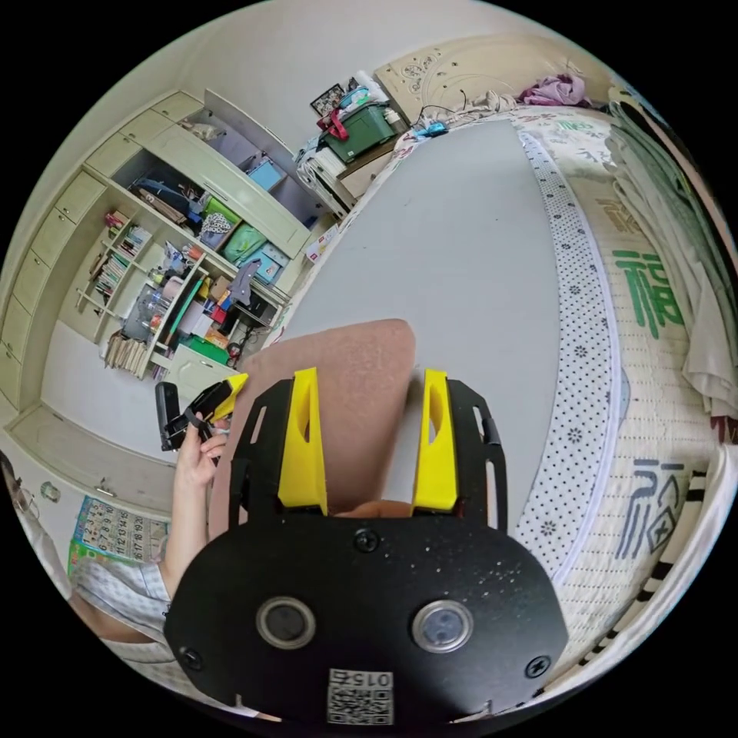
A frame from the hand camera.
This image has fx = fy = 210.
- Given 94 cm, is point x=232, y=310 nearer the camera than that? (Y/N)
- N
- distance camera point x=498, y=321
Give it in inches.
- 7.0 in
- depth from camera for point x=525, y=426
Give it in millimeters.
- 134 mm
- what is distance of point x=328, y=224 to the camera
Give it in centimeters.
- 244.1 cm
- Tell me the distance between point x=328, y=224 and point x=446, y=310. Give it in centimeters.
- 299.3 cm
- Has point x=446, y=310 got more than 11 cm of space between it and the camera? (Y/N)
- Y
